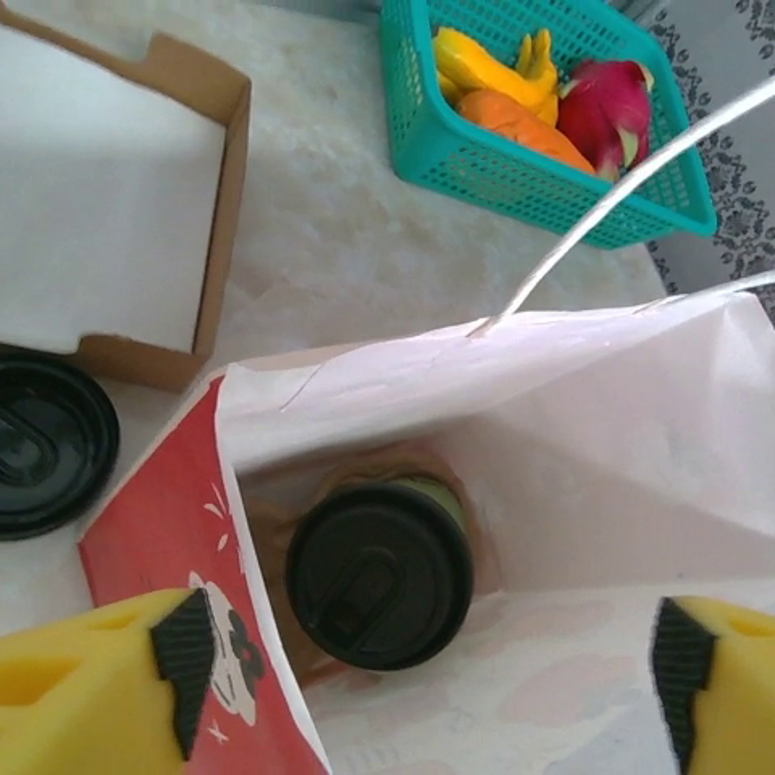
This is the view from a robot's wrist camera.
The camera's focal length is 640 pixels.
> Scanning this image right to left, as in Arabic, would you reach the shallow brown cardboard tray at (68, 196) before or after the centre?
After.
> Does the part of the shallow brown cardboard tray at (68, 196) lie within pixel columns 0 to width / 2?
Yes.
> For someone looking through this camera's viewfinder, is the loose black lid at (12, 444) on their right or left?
Left.
